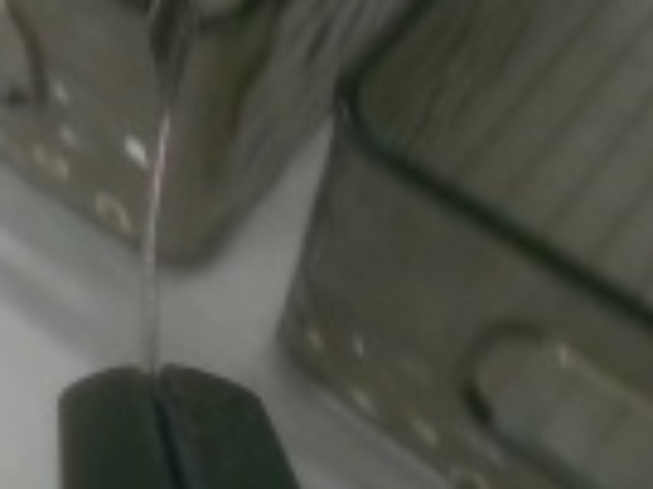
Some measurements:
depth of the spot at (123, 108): 0.173 m
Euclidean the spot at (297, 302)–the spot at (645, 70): 0.106 m
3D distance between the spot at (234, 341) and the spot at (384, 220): 0.068 m
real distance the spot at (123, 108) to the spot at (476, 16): 0.058 m
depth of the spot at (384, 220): 0.152 m
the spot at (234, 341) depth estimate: 0.211 m
